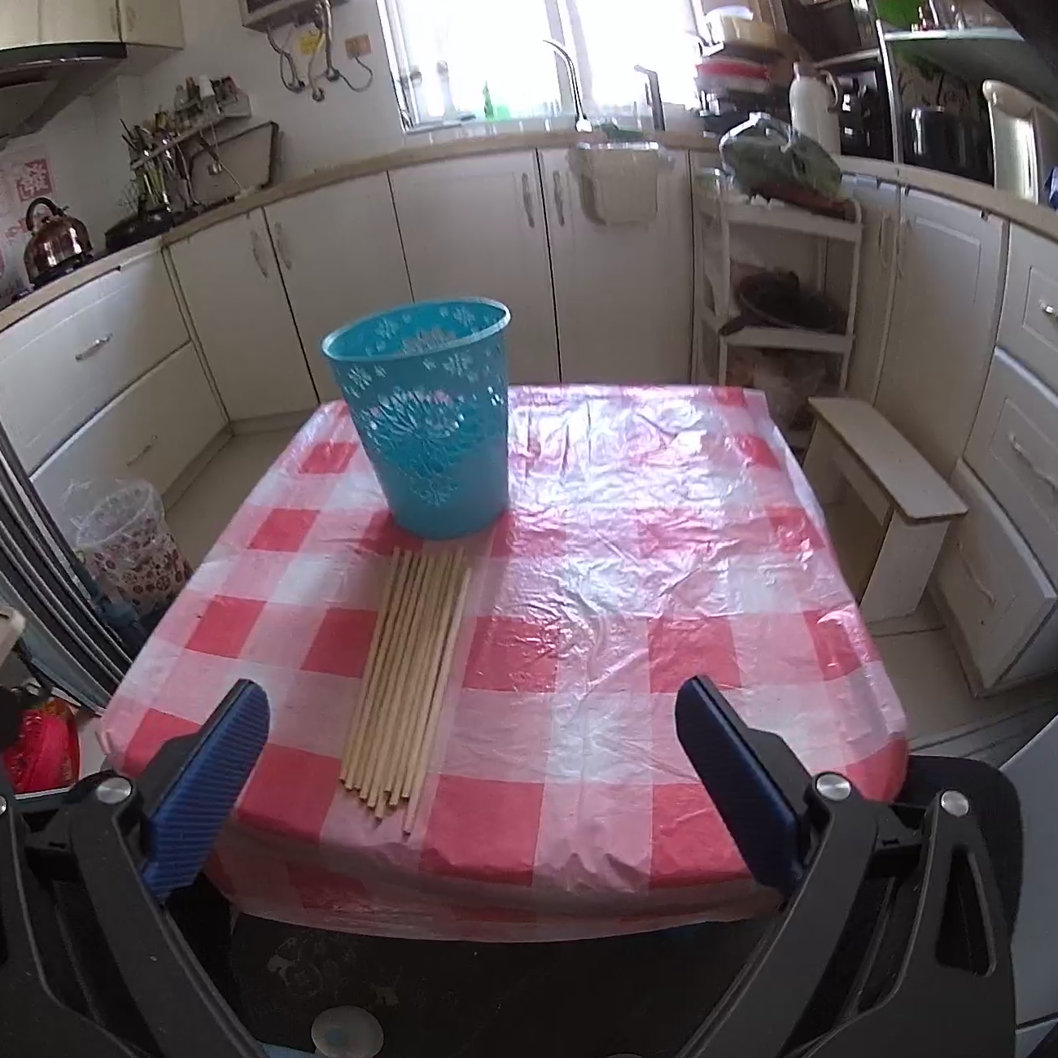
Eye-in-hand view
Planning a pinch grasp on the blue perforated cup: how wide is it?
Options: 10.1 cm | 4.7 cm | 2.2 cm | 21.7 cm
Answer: 10.1 cm
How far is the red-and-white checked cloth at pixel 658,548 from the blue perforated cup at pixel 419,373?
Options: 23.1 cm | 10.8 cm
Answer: 23.1 cm
